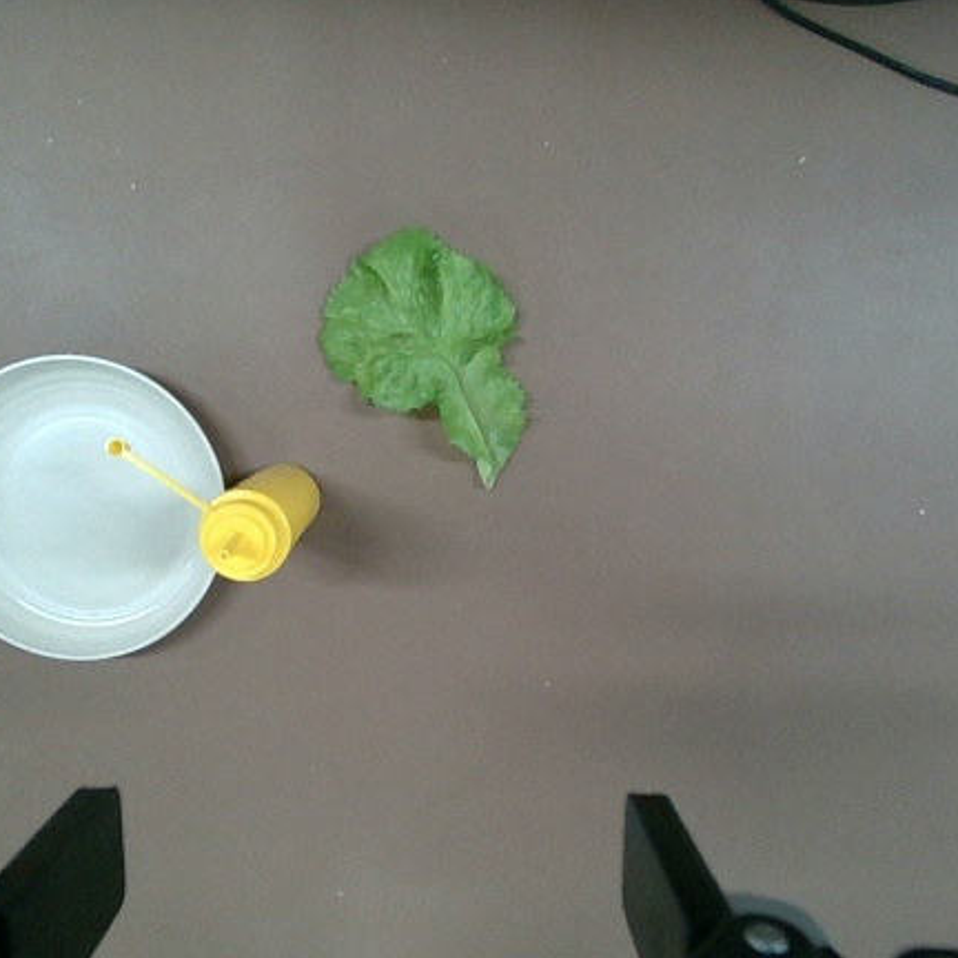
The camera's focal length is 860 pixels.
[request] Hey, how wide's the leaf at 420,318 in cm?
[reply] 14.2
